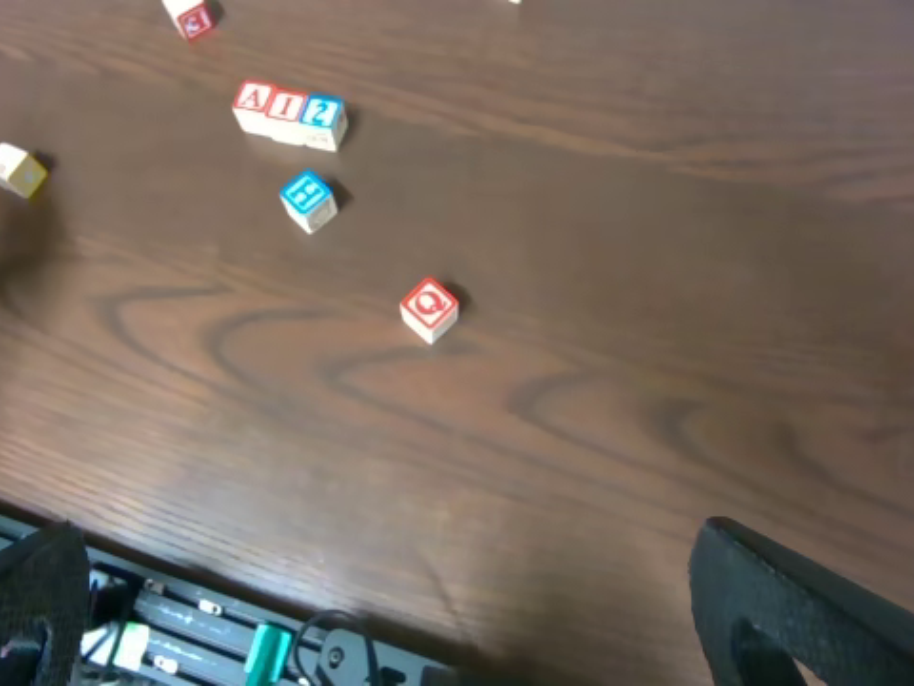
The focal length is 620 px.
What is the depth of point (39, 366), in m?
0.485
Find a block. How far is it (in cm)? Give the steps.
Position in the image: (431, 305)
Edge pixels: (411, 328), (448, 291)
Span in the image = √((448 - 411)² + (328 - 291)²) = 52 px
True span ≈ 3.6 cm
Depth = focal length × true span / span in the image = 620 × 3.6 / 52 = 42.9 cm
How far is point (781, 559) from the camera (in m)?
0.075
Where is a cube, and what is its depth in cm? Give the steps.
Position in the image: (307, 199)
Edge pixels: (292, 181), (326, 222)
Span in the image = √((326 - 292)² + (222 - 181)²) = 53 px
True span ≈ 4.1 cm
Depth = focal length × true span / span in the image = 620 × 4.1 / 53 = 48.0 cm
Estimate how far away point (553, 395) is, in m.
0.432
